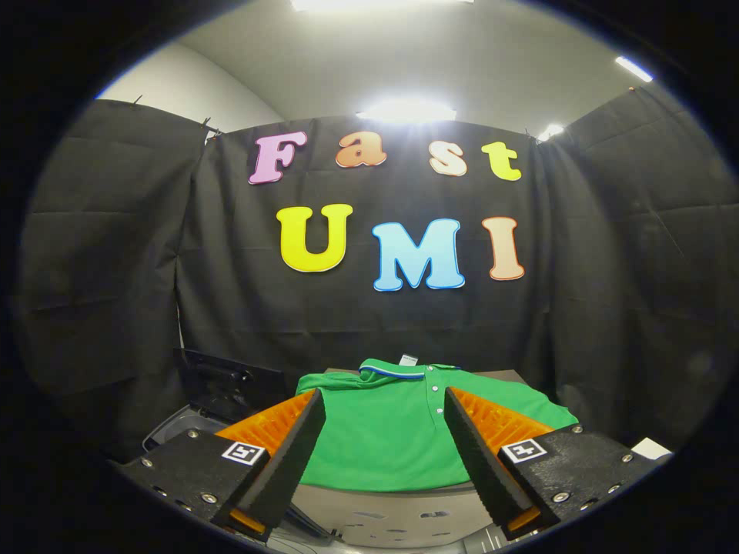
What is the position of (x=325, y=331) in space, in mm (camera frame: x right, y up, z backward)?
(-181, -249, -987)

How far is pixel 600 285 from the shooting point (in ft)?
1.92

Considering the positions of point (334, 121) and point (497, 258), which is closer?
point (497, 258)

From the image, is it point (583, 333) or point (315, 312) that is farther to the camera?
point (315, 312)

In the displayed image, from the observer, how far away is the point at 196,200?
3.071 ft

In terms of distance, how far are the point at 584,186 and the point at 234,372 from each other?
128.6 centimetres

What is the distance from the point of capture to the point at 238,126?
1.31 m

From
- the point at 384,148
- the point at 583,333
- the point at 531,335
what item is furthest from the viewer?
the point at 384,148

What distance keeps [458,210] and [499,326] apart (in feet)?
1.83

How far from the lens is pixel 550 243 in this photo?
0.81 m

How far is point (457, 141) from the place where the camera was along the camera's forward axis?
3.146 ft

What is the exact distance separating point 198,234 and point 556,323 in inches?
61.05

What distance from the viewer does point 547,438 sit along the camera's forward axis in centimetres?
5.5

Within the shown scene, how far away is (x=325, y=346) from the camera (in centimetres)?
98.1

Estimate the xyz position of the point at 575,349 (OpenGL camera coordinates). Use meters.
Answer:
(0.735, -0.295, -0.646)

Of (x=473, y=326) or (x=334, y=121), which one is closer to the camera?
(x=473, y=326)

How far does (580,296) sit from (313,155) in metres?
1.29

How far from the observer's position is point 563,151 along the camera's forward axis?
2.314 ft

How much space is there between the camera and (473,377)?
0.34m

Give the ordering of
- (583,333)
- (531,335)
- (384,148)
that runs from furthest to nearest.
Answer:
(384,148)
(531,335)
(583,333)

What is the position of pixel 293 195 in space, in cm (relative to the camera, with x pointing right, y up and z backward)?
(-33.9, 41.5, -102.8)

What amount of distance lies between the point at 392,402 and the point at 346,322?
691mm

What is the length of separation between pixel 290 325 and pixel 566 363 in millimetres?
1107
